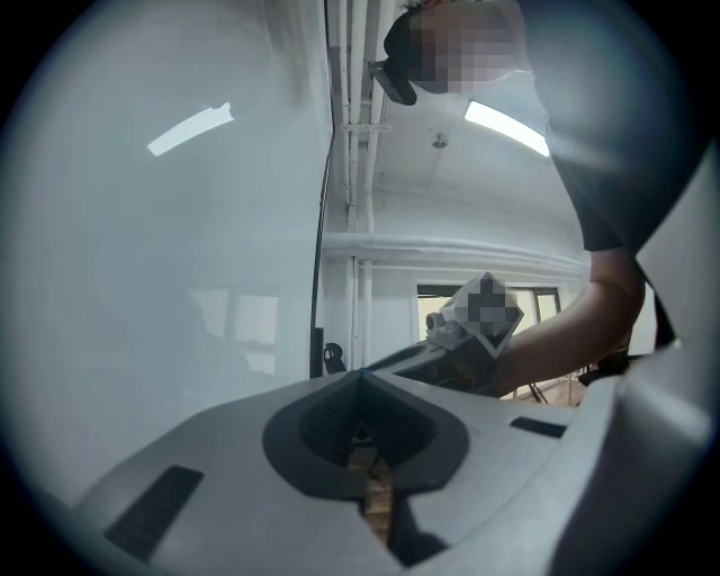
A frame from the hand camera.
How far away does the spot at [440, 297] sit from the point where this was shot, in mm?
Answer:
2419
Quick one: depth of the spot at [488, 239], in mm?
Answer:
2294
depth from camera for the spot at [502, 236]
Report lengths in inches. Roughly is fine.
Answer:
92
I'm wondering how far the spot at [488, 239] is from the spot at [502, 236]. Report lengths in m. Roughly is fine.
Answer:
0.38
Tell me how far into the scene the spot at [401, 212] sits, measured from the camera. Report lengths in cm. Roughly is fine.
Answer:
230
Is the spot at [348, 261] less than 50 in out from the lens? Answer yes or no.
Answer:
No.
